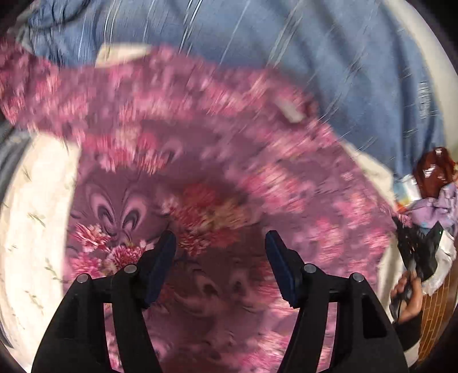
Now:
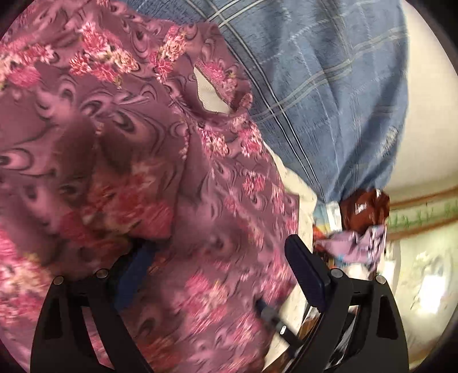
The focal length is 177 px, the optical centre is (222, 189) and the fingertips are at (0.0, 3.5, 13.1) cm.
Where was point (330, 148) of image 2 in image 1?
[381, 124]
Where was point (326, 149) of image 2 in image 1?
[379, 126]
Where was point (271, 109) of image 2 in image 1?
[330, 111]
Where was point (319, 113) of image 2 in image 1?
[361, 100]
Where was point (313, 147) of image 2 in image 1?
[369, 128]
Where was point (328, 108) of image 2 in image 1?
[366, 93]
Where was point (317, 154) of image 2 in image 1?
[374, 133]
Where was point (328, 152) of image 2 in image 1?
[382, 128]
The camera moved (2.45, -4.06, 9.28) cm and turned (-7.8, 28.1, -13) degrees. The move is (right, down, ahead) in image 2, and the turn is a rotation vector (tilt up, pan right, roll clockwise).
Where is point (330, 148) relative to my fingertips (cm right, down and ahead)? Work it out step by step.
In image 1: (381, 124)
Lens distortion: too large to triangulate
Estimated depth ~ 25.6 cm
Right of the camera ~ 18.4 cm
Down from the camera ~ -7.0 cm
From the fingertips = (right, down, depth) - fingertips = (18.4, -7.0, 25.6) - (0.0, 3.5, 13.1) = (18.4, -10.5, 12.5) cm
Is that point where the fingertips would close? no
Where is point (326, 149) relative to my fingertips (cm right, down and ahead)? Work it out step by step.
In image 1: (379, 126)
Lens distortion: too large to triangulate
Estimated depth ~ 25.7 cm
Right of the camera ~ 17.6 cm
Down from the camera ~ -6.7 cm
From the fingertips = (right, down, depth) - fingertips = (17.6, -6.7, 25.7) - (0.0, 3.5, 13.1) = (17.6, -10.2, 12.6) cm
Is that point where the fingertips would close? no
